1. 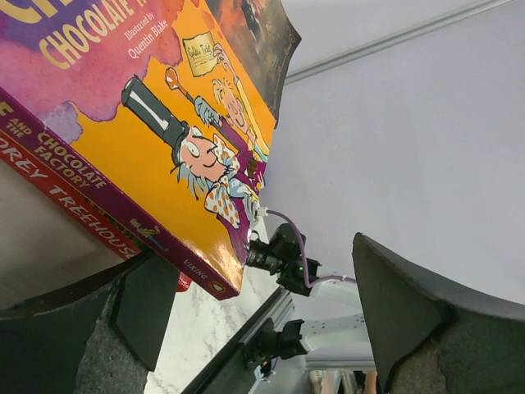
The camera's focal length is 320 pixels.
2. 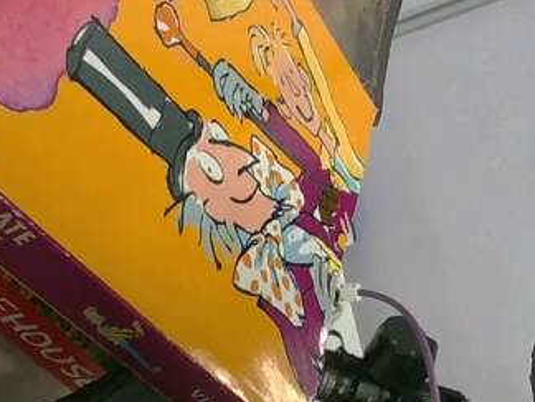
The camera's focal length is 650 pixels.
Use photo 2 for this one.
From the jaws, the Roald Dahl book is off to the left as seen in the photo.
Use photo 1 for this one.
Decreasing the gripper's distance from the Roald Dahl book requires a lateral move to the left.
